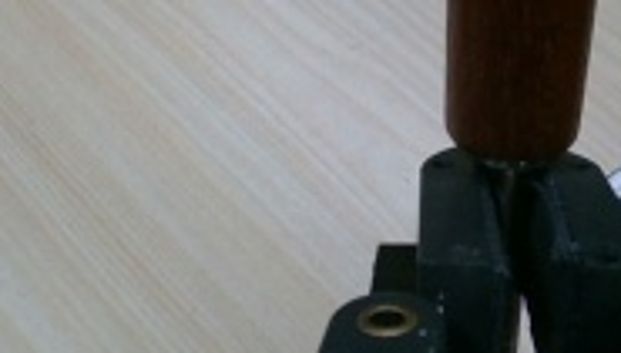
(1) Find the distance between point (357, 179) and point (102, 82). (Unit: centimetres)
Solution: It's about 10.8 centimetres.
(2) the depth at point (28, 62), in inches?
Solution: About 12.2 inches from the camera.
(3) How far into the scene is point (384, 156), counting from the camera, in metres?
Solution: That's 0.289 metres.
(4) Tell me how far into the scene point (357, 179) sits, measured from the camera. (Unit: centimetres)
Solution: The camera is 28.4 centimetres from point (357, 179).
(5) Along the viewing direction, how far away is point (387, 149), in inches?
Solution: 11.4 inches.
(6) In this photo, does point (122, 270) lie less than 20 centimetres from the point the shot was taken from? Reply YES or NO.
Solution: NO.
